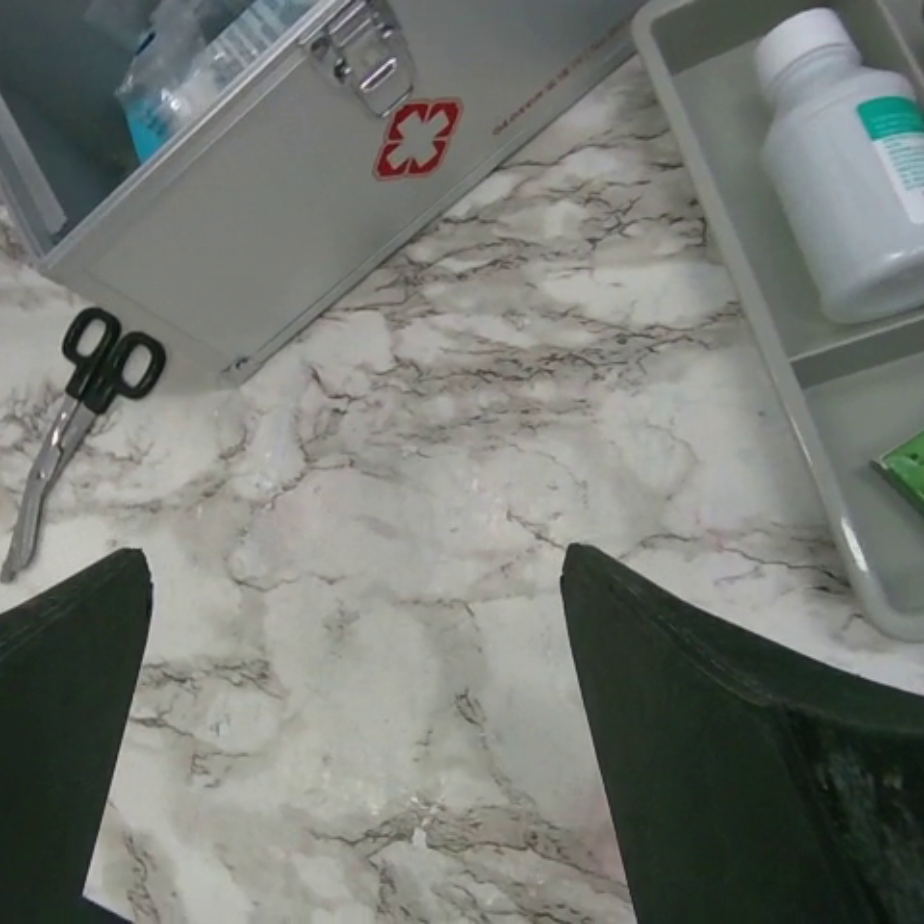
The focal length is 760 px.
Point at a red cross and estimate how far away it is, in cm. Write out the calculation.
Location: (418, 139)
Edges: (404, 175), (431, 101)
Apparent size = √((431 - 404)² + (175 - 101)²) = 79 px
Real size ≈ 2.9 cm
Depth = focal length · real size / apparent size = 760 · 2.9 / 79 = 27.9 cm
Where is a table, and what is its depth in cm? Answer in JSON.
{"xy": [351, 636], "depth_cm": 30.3}
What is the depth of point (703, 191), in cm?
25.3
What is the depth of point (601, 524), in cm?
27.6
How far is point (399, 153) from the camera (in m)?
0.285
